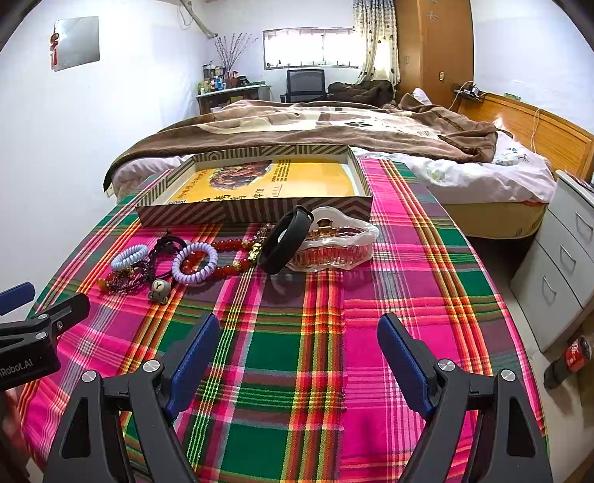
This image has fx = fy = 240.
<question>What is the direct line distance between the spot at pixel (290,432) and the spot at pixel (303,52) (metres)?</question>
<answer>3.11 m.</answer>
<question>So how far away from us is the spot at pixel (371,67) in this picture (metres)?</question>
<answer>2.09 m.</answer>
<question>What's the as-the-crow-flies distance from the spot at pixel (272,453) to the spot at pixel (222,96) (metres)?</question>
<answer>2.91 m.</answer>
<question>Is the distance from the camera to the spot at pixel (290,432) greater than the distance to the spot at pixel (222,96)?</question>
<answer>No.</answer>
